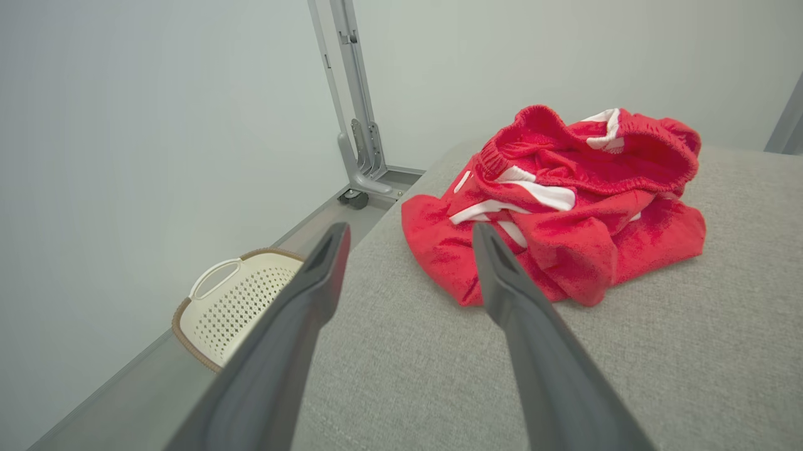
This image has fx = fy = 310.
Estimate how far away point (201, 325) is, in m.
0.596
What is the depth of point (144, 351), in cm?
57.8
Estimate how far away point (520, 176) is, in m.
0.221
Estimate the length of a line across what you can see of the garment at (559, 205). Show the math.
Actual size: about 23.1 cm
Opposite edges: (402, 205), (686, 205)
Size in pixels = 686 - 402 = 284 px
